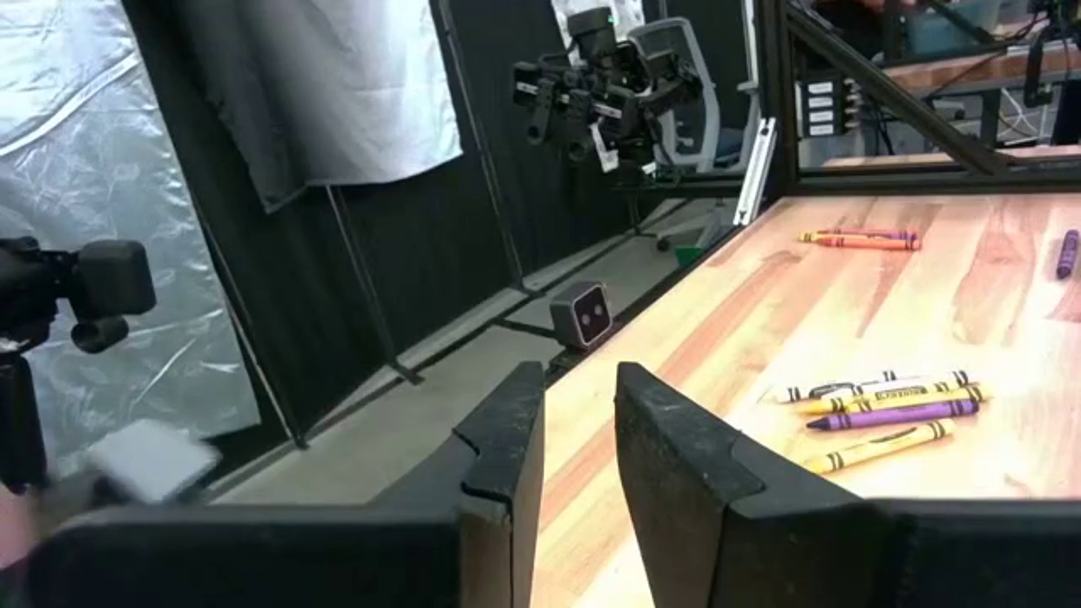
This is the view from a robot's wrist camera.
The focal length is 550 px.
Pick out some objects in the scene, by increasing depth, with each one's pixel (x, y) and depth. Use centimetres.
1. yellow crayon: [880, 446], 30.0 cm
2. purple crayon: [934, 411], 31.9 cm
3. yellow crayon: [975, 392], 32.7 cm
4. yellow crayon: [918, 385], 34.1 cm
5. purple crayon: [1066, 260], 42.8 cm
6. black cube device: [581, 316], 47.5 cm

